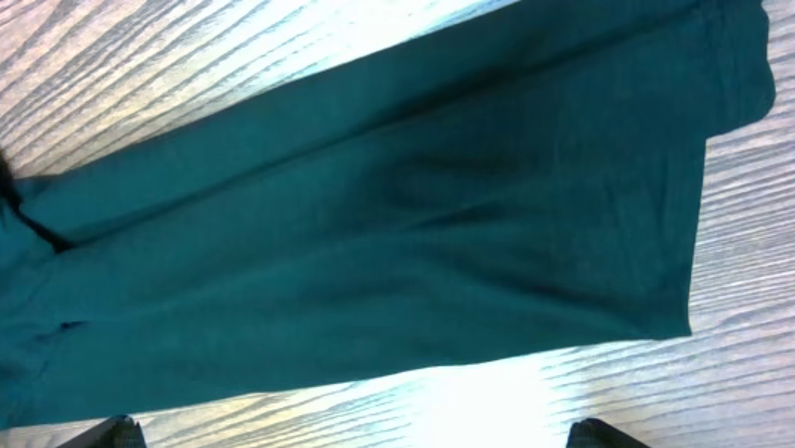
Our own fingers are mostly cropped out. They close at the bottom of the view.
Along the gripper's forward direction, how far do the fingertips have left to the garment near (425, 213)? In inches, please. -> about 7.4 in
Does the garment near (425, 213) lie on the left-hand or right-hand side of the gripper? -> right
